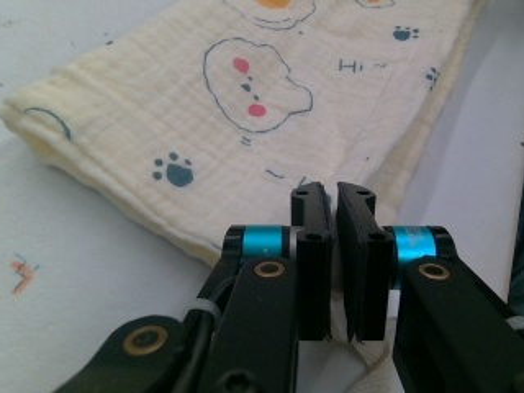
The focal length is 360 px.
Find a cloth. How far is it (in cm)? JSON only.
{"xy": [234, 107], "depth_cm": 15.3}
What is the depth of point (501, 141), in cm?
18.5
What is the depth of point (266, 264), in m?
0.072
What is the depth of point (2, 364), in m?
0.097
